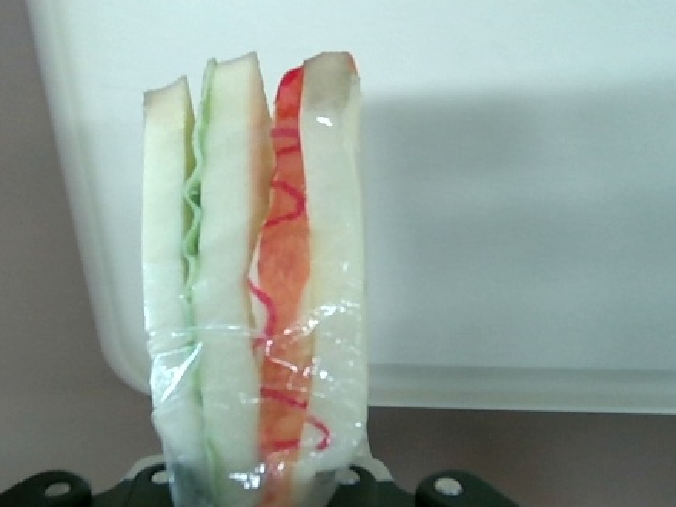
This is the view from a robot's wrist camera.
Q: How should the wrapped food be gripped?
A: Gently, without squashing it
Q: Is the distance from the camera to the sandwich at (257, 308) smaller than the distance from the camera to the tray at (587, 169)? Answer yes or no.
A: Yes.
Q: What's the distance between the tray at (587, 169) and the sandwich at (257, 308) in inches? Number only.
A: 8.3
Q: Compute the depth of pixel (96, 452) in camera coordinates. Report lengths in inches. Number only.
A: 14.2
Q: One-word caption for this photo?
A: Sandwich
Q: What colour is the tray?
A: White
